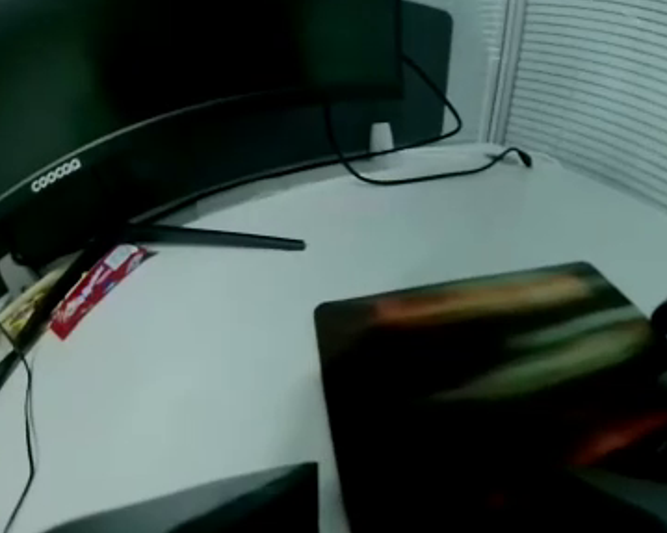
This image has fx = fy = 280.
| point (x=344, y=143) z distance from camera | 43.1 cm |
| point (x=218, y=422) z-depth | 12.2 cm |
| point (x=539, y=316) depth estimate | 14.7 cm |
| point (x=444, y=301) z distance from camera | 17.0 cm |
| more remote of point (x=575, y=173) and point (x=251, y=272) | point (x=575, y=173) |
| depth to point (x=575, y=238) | 22.9 cm |
